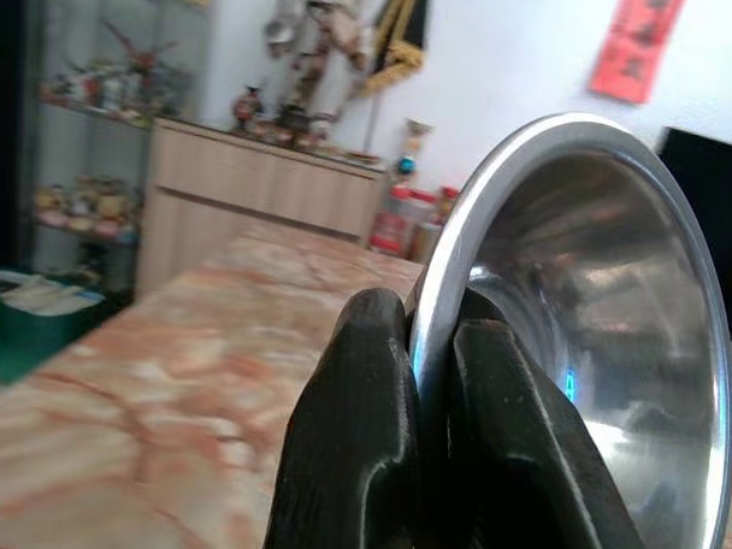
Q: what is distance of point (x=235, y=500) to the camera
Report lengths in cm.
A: The camera is 32.3 centimeters from point (x=235, y=500).
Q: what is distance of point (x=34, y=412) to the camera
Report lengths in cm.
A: The camera is 35.6 centimeters from point (x=34, y=412).
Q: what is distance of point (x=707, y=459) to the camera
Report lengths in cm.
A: The camera is 13.9 centimeters from point (x=707, y=459).
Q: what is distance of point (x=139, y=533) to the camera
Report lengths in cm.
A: The camera is 28.3 centimeters from point (x=139, y=533).
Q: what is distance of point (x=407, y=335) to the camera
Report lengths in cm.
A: The camera is 7.8 centimeters from point (x=407, y=335).
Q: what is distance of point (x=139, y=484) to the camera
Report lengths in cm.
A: The camera is 31.6 centimeters from point (x=139, y=484).
